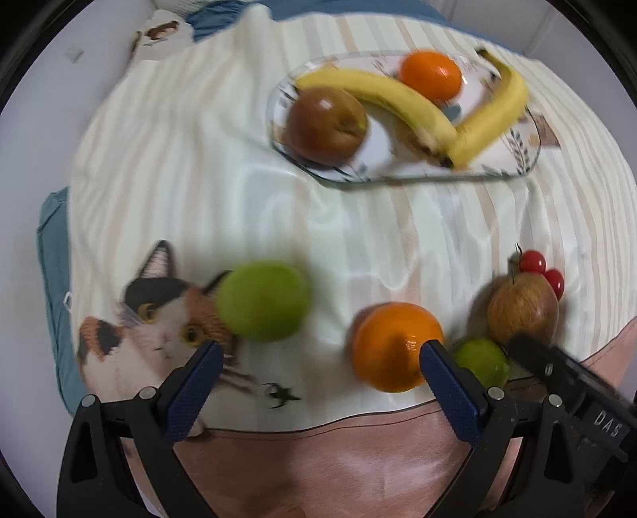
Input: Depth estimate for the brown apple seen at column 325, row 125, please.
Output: roughly 144mm
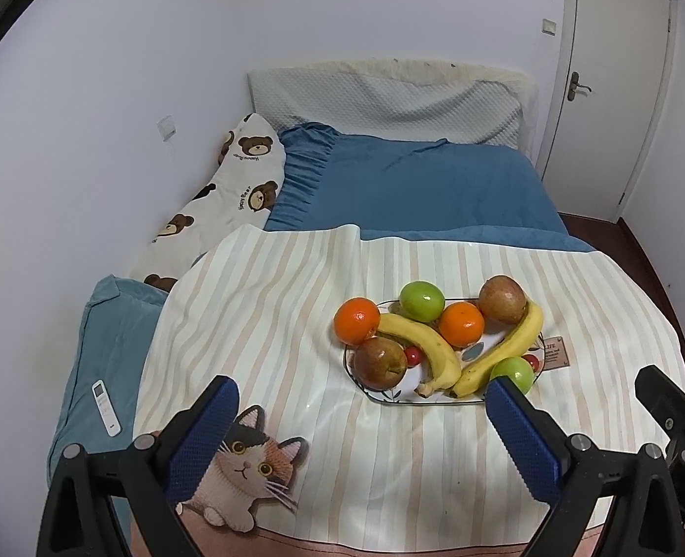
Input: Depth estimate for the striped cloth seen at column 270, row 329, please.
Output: roughly 401mm
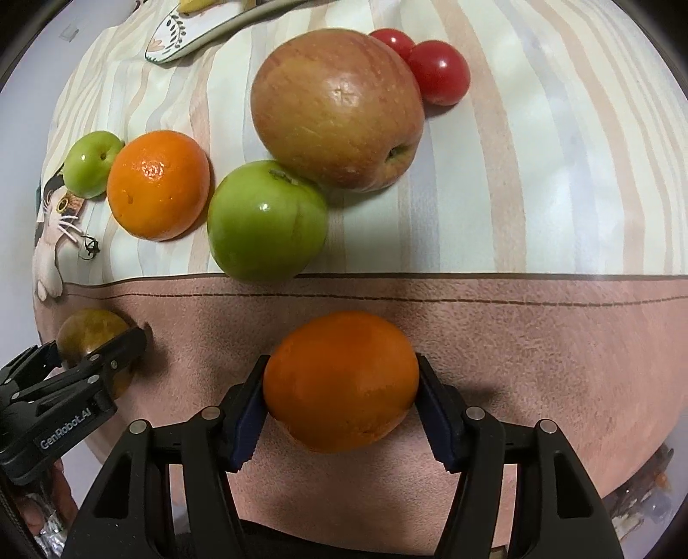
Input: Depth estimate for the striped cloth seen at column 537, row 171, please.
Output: roughly 90mm
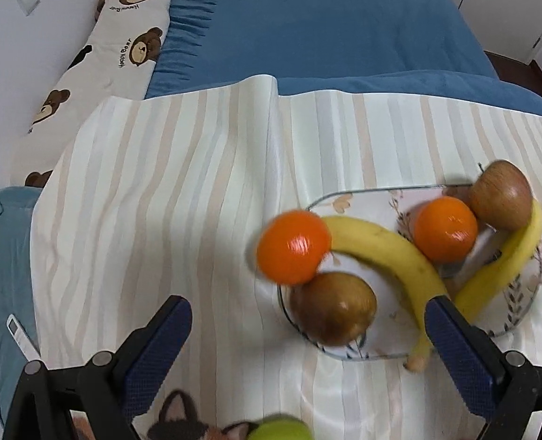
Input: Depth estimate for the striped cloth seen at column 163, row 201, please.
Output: roughly 262mm
